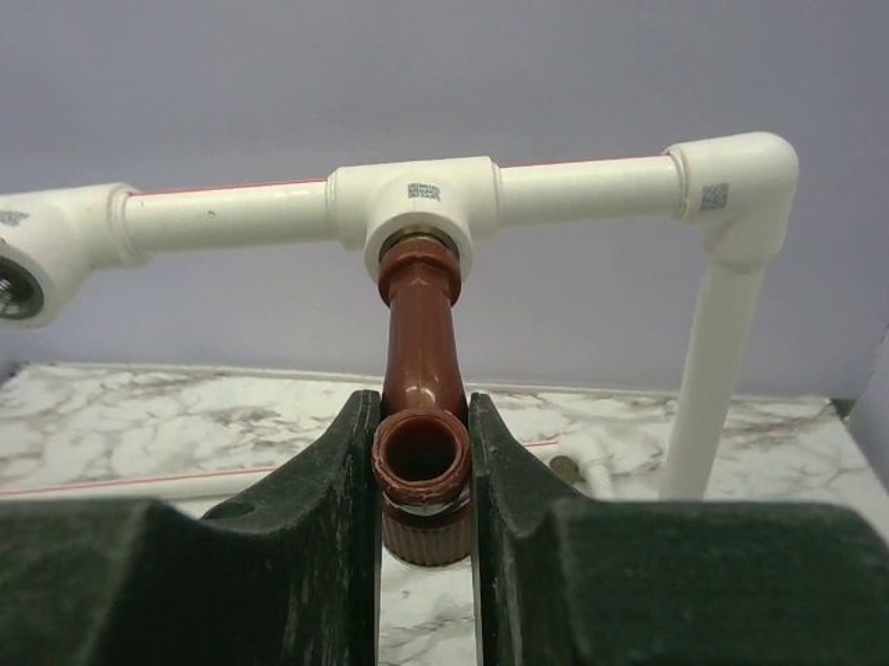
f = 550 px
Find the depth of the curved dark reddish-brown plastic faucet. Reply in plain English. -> In this image, the depth of the curved dark reddish-brown plastic faucet is roughly 11.7 cm.
